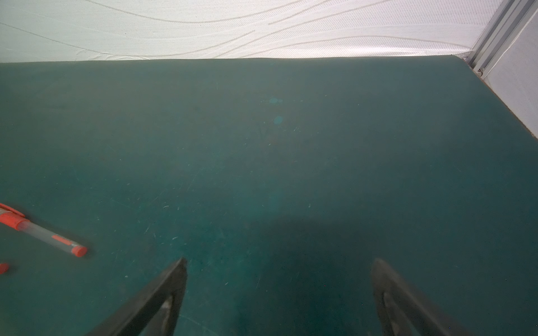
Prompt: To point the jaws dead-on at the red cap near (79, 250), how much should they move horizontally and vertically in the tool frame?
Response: left 0.186 m, down 0.060 m

